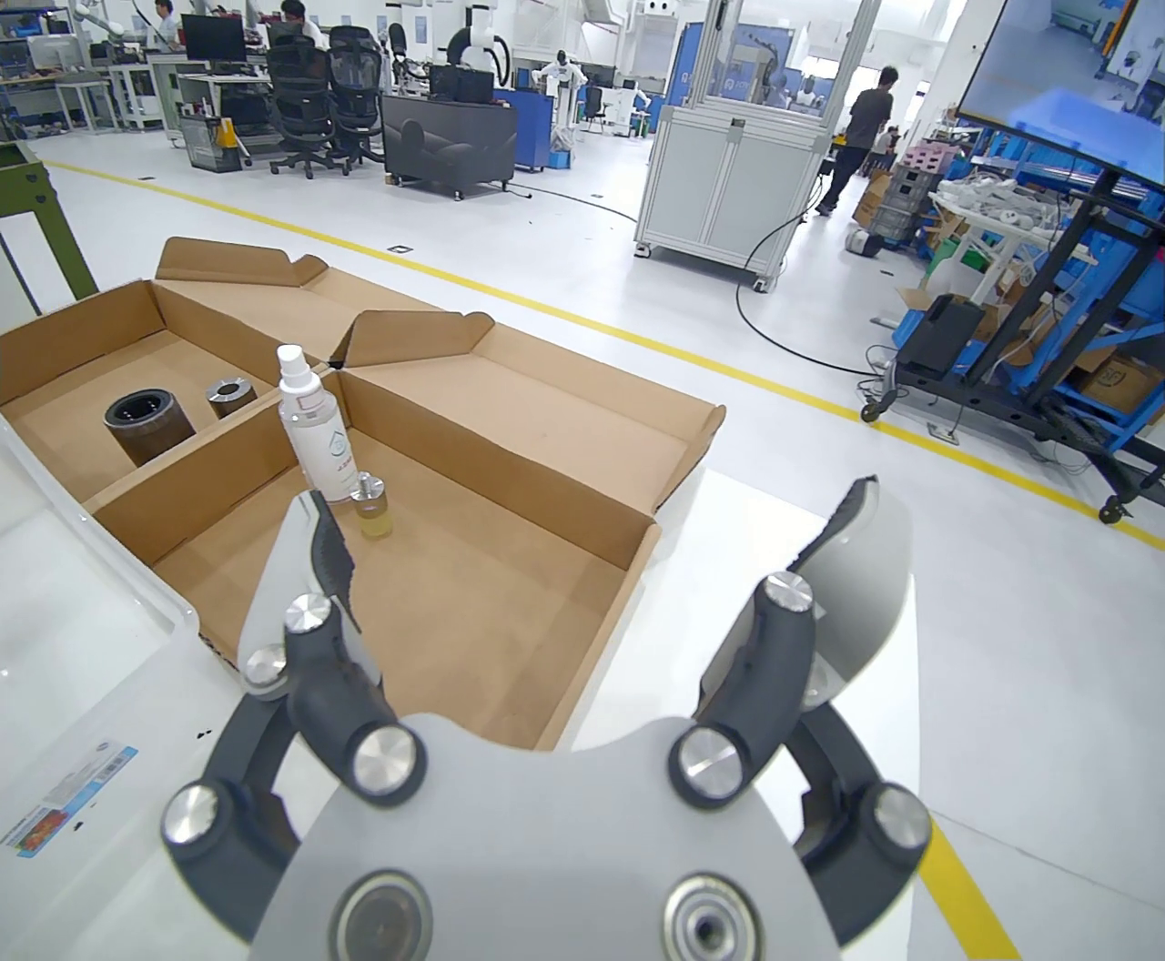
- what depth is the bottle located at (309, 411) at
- approx. 31.5 cm
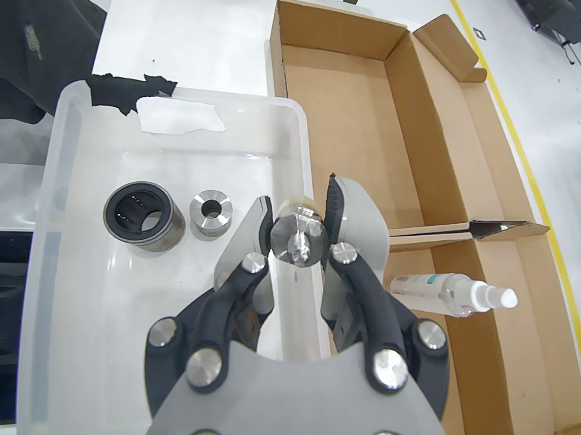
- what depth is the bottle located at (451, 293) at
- approx. 22.3 cm
